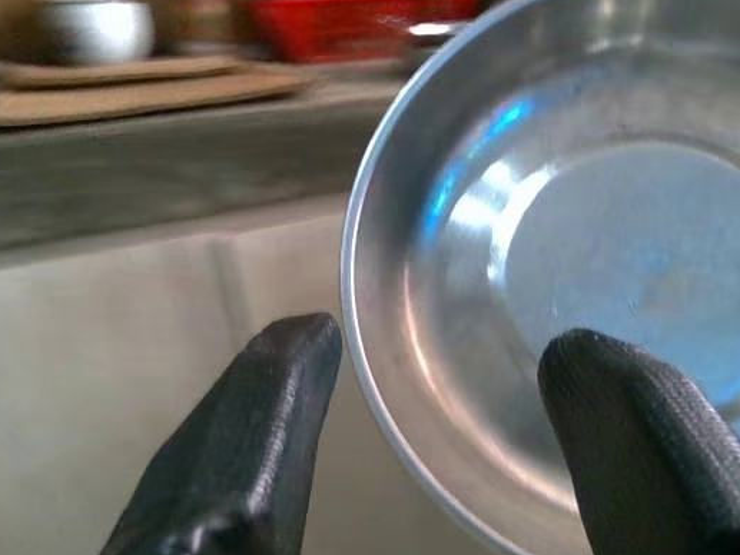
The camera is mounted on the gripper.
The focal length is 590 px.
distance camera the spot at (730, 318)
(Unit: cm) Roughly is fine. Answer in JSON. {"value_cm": 16}
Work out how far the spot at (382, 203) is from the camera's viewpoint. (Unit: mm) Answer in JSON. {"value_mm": 180}
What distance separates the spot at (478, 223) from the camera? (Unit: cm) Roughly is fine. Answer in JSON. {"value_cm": 19}
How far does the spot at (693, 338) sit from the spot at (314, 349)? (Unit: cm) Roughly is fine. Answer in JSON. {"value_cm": 13}
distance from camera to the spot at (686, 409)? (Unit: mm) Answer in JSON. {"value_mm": 67}
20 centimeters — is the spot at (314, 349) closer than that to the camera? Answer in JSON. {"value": true}
